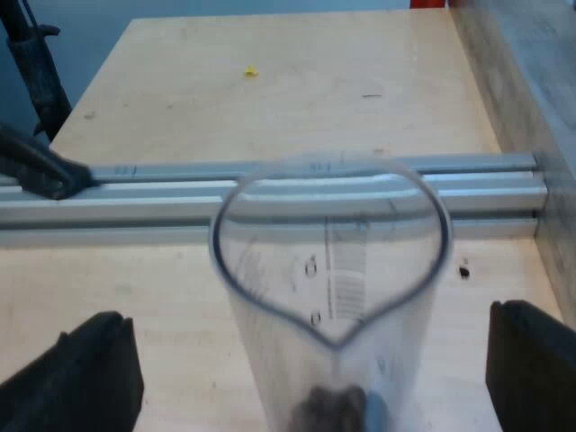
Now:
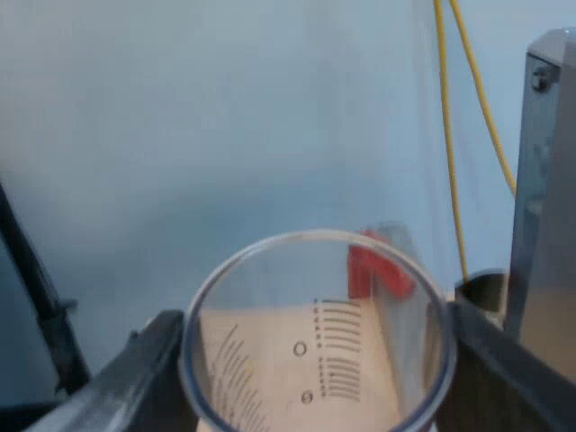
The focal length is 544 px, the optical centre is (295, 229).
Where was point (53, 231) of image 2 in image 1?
out of view
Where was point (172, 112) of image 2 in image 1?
out of view
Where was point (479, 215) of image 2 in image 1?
out of view
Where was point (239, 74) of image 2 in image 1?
out of view
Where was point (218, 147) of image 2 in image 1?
out of view
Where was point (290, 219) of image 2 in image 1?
out of view
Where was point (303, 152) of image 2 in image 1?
out of view
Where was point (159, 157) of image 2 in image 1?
out of view
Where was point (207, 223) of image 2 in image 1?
out of view
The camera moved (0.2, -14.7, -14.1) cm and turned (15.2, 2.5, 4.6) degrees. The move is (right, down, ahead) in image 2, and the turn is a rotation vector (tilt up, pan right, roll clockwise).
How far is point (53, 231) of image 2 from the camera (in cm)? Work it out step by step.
Same point in image 1: out of view, so can't triangulate
Depth by eye ≈ 109.0 cm
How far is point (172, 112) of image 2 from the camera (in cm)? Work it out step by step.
Same point in image 1: out of view, so can't triangulate
Depth by eye ≈ 101.1 cm
